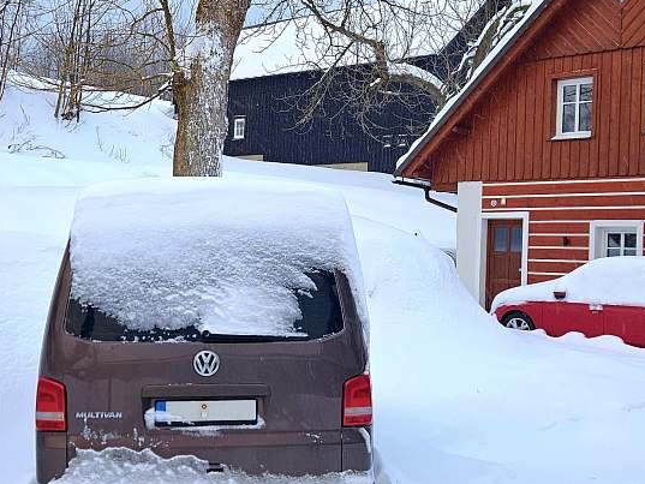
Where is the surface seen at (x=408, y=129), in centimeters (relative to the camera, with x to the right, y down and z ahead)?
(319, -418, 3515)

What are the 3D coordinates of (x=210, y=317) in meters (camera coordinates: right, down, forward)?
(-0.51, 0.35, 4.41)

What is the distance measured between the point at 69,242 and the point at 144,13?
298 inches

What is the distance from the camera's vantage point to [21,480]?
5515mm

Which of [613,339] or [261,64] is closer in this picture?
[613,339]

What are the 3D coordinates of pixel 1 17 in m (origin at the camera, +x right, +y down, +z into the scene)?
(-11.15, -7.82, 33.36)

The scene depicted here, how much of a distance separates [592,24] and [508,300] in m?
5.99

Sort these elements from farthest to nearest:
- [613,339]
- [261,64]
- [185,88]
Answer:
[261,64] → [613,339] → [185,88]

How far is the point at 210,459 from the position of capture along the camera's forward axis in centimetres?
439

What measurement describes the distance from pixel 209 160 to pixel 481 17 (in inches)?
943

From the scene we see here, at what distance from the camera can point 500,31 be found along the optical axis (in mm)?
29181

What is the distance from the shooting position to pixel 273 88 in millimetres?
38460

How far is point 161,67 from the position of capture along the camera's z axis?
38.8 ft

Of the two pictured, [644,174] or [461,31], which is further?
[461,31]

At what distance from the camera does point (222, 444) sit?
4.38m

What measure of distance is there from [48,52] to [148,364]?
11539 mm

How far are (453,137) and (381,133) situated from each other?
16.6m

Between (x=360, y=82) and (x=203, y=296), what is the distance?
88.0ft

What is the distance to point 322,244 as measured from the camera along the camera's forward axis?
4720 millimetres

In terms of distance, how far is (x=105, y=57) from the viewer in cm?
1188

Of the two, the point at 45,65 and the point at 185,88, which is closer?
the point at 185,88

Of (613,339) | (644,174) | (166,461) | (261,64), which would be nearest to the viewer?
(166,461)

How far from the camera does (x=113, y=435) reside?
14.2 ft
